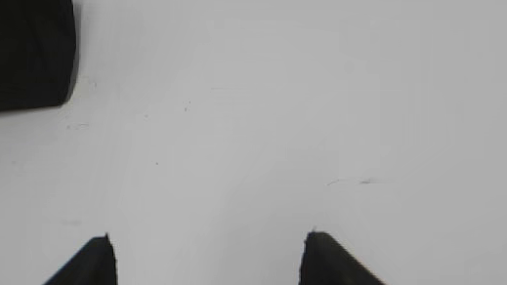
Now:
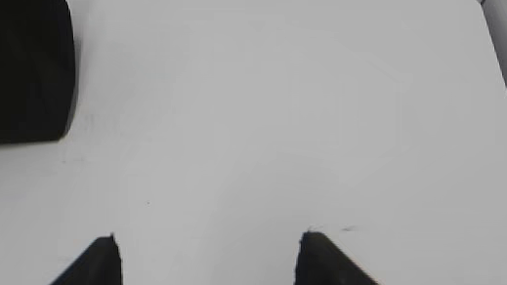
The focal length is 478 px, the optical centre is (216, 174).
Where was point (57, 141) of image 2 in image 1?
[59, 106]
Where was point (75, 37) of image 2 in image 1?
[74, 1]
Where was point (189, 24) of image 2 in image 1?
out of view
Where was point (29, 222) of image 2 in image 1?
[33, 186]
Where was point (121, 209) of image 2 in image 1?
[128, 171]
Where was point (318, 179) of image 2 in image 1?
[333, 134]
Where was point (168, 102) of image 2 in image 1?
[173, 64]
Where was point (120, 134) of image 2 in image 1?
[124, 97]
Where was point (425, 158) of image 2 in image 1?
[445, 109]
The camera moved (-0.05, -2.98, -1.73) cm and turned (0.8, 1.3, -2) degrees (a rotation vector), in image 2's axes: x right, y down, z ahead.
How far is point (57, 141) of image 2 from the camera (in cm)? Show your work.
Match in image 1: (59, 106)
Lens distortion: small
Corrected for the turn = (59, 106) rotated by (-0.8, -1.3, 2) degrees = (50, 107)
Shift in y = 107 − 141 = -34 px
Pixels from centre = 107 − 174 = -67 px
Depth = (focal length × move down − pixels from centre × move ahead) / shift = (478 × (-2.98) − (-67) × (-1.73)) / (-34) = (-1424.44 − 115.91) / (-34) = -1540.35 / (-34) = 45.3 cm
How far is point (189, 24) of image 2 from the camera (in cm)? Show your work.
Match in image 1: out of view, so can't triangulate
Depth by eye ≈ 55.6 cm
